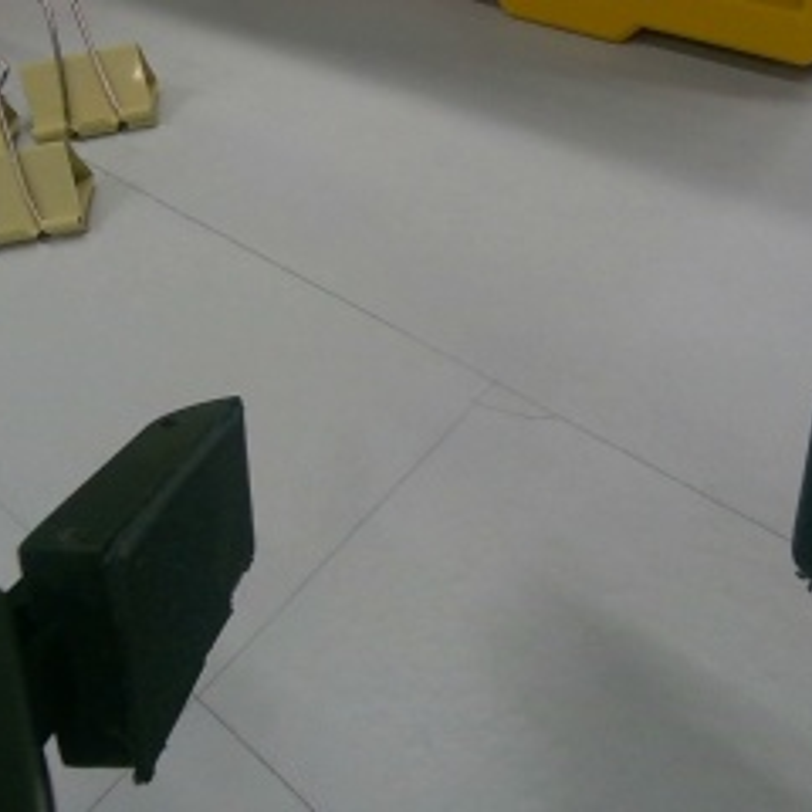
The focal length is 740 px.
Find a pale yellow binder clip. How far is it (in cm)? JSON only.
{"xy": [89, 93], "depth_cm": 25.4}
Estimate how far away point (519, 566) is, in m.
0.15
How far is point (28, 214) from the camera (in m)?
0.22
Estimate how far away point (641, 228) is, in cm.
21.0
